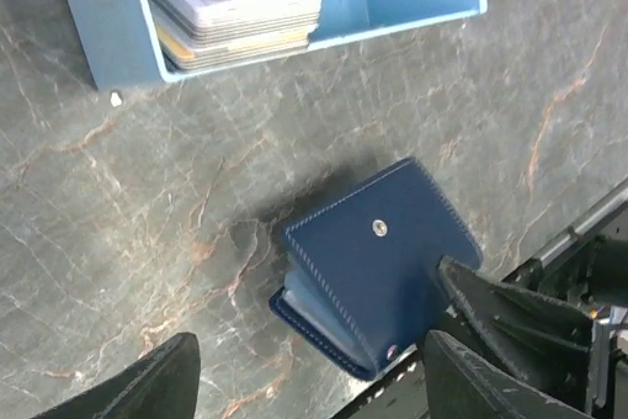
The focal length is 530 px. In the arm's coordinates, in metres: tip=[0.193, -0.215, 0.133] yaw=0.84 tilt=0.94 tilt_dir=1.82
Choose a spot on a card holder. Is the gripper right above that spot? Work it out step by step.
Card holder: pixel (360, 298)
Spot straight below the gripper: (149, 281)
Error right in the picture ~ 0.086 m
Error up in the picture ~ -0.012 m
Picture right, in the arm's axes = (cos(yaw), sin(yaw)) = (cos(0.84), sin(0.84)) = (0.667, 0.745)
Picture up, in the arm's axes = (-sin(yaw), cos(yaw)) = (-0.745, 0.667)
Move = error right * picture right + error up * picture up = 0.086 * (0.667, 0.745) + (-0.012) * (-0.745, 0.667) = (0.066, 0.056) m
Goal = tip + move = (0.193, -0.215) + (0.066, 0.056) = (0.259, -0.159) m
Distance to move = sqrt(0.066**2 + 0.056**2) = 0.087 m
Lined up (within 0.02 m)? 0.087 >= 0.02, so no
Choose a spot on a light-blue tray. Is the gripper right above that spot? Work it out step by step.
Light-blue tray: pixel (382, 5)
Spot straight below the gripper: (149, 281)
Error right in the picture ~ 0.129 m
Error up in the picture ~ 0.140 m
Picture right, in the arm's axes = (cos(yaw), sin(yaw)) = (cos(0.84), sin(0.84)) = (0.667, 0.745)
Picture up, in the arm's axes = (-sin(yaw), cos(yaw)) = (-0.745, 0.667)
Move = error right * picture right + error up * picture up = 0.129 * (0.667, 0.745) + 0.140 * (-0.745, 0.667) = (-0.018, 0.189) m
Goal = tip + move = (0.193, -0.215) + (-0.018, 0.189) = (0.175, -0.026) m
Distance to move = sqrt((-0.018)**2 + 0.189**2) = 0.190 m
Lined up (within 0.02 m)? 0.190 >= 0.02, so no
